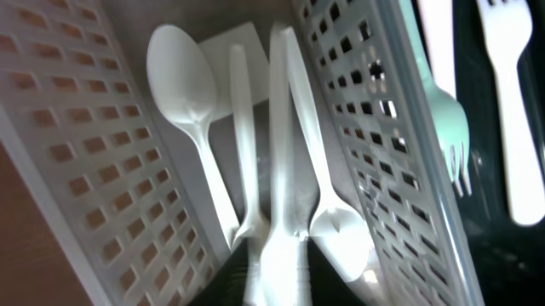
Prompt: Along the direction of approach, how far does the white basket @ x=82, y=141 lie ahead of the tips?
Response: Around 3.0cm to go.

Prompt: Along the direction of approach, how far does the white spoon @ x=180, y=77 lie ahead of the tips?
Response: Around 9.4cm to go.

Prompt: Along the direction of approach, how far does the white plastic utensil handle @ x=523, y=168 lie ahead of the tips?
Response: Around 7.9cm to go.

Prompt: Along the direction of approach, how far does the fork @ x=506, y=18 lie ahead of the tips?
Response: Around 9.9cm to go.

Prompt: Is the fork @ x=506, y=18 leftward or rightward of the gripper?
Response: Easy: right.

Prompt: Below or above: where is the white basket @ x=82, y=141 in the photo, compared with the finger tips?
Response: The white basket @ x=82, y=141 appears above the finger tips in the photo.

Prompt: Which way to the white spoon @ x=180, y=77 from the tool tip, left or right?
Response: Looks like left.

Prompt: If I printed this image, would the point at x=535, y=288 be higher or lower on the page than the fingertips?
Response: The point at x=535, y=288 is lower in the image.

